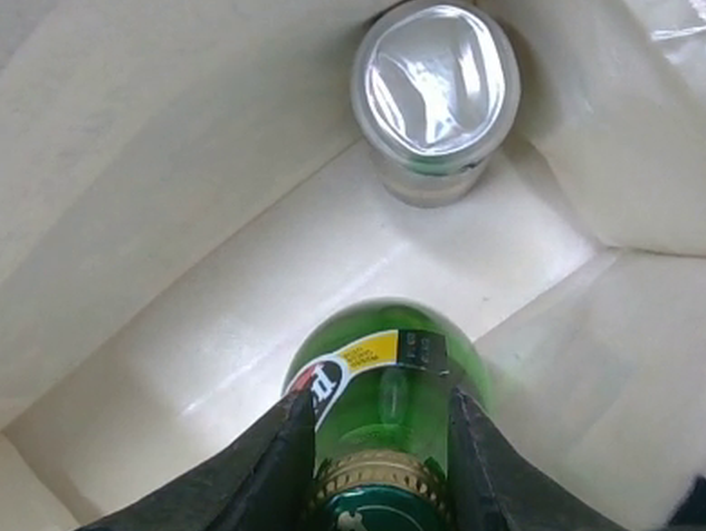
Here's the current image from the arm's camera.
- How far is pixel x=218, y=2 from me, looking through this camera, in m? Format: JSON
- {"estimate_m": 0.18}
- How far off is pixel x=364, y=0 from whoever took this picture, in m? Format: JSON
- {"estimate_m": 0.22}
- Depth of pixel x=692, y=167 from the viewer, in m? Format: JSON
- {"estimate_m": 0.19}
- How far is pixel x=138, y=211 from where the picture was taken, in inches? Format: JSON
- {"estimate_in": 11}
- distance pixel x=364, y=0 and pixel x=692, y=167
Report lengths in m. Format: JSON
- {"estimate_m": 0.11}
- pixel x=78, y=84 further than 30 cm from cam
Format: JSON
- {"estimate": false}
